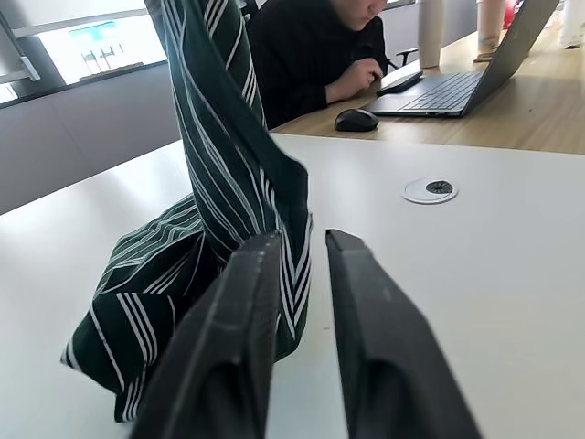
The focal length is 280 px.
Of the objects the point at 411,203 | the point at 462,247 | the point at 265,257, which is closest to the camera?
the point at 265,257

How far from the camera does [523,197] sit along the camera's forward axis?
0.937 ft

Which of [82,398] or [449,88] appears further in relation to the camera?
[449,88]

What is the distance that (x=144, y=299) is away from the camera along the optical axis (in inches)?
5.77

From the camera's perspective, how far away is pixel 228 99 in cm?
11.7

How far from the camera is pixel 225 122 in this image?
12.1 cm

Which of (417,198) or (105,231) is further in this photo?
(105,231)

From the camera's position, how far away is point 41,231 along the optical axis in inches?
19.38

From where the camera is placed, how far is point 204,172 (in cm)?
14.2

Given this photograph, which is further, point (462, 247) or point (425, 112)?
point (425, 112)

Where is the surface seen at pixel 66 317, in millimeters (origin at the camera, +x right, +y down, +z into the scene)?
(-240, 90, 289)

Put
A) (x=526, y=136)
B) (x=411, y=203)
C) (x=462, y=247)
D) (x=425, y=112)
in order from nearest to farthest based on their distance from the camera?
(x=462, y=247) < (x=411, y=203) < (x=526, y=136) < (x=425, y=112)

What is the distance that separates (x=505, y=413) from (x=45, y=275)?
0.50 metres

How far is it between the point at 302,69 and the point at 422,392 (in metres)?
0.94

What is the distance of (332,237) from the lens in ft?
0.33

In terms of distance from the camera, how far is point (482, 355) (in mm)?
172

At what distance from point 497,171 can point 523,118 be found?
8.65 inches

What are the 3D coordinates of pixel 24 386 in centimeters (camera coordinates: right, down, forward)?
(-23.1, 13.2, 23.0)

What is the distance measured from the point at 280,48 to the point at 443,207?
74.7cm

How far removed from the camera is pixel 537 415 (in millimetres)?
141

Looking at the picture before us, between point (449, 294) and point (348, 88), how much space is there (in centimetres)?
81.7

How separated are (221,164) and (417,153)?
37.5 cm

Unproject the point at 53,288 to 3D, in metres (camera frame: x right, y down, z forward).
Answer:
(-0.297, 0.070, 0.340)
